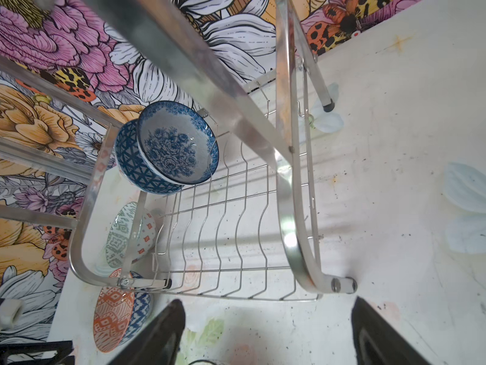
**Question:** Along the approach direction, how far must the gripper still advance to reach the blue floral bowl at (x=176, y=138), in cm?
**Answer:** 27.0

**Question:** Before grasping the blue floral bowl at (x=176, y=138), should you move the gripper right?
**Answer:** no

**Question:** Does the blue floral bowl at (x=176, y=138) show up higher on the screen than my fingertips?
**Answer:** yes

